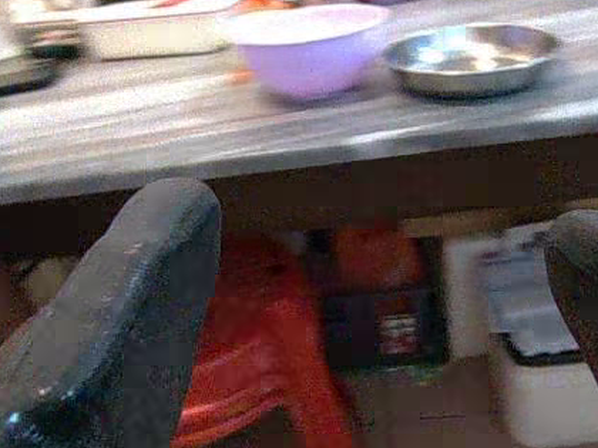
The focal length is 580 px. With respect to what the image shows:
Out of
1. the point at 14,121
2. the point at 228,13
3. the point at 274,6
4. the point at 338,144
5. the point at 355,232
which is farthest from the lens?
the point at 355,232

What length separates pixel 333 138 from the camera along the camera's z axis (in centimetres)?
44.2

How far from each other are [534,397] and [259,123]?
2.208ft

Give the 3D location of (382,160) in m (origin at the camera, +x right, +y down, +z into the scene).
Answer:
(0.064, -0.049, 0.438)

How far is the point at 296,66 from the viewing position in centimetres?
47.5

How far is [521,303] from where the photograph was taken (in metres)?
0.888

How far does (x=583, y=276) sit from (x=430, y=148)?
35.0cm

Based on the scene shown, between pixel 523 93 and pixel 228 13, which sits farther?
pixel 228 13

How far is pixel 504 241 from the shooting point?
0.983 meters

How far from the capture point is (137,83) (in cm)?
67.8

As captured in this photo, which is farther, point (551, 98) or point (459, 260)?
point (459, 260)

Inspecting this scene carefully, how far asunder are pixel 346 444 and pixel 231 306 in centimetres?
26.5

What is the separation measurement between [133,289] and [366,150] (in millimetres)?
376

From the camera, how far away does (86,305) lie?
0.224 feet

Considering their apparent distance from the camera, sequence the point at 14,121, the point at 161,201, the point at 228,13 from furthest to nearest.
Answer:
the point at 228,13, the point at 14,121, the point at 161,201

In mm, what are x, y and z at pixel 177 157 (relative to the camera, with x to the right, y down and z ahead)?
(-94, -53, 462)

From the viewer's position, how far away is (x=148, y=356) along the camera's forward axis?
0.072 m

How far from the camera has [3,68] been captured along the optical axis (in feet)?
2.755

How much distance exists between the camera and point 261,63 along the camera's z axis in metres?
0.490

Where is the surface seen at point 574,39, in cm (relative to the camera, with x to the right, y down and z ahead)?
(28.2, -18.9, 55.6)

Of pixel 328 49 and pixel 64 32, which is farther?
pixel 64 32

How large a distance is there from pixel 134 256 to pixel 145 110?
535 mm

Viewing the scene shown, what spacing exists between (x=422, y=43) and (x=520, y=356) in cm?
52.6
